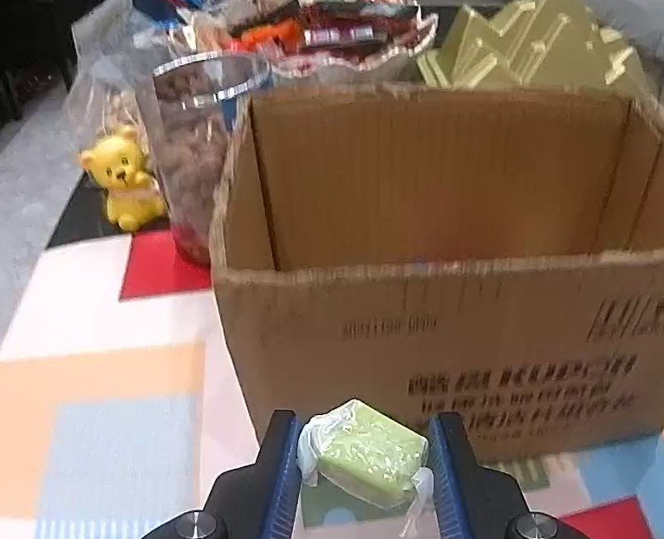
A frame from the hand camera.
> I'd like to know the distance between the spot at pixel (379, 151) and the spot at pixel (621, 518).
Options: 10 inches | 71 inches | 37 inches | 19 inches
10 inches
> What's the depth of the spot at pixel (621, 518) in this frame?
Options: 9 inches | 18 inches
9 inches
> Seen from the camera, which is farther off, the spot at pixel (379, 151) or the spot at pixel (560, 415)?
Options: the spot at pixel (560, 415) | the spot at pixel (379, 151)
the spot at pixel (379, 151)
